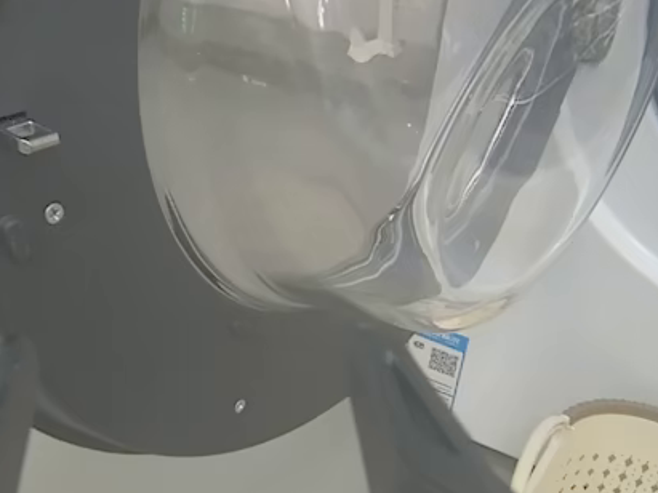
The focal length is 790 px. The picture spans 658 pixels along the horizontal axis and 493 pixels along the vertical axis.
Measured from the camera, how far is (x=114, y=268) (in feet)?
0.89

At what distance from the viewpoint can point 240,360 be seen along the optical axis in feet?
1.19

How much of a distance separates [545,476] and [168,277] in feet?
1.28

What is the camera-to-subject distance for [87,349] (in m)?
0.27

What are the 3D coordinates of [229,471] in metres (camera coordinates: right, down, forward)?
(-0.090, 0.204, 0.712)

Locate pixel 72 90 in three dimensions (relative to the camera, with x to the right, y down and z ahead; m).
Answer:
(-0.077, -0.047, 0.226)

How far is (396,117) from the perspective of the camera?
27.2cm

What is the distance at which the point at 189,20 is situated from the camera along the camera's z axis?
0.802ft

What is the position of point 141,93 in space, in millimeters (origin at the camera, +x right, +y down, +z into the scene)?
(-61, -50, 251)

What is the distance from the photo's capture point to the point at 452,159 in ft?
0.95

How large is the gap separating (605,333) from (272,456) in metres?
0.31

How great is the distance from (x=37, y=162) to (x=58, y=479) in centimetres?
53.6

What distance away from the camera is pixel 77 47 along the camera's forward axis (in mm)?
222

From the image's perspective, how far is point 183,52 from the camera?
0.25m

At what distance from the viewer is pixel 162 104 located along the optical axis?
0.26 metres

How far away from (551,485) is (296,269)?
398mm

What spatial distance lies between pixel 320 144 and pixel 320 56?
30mm
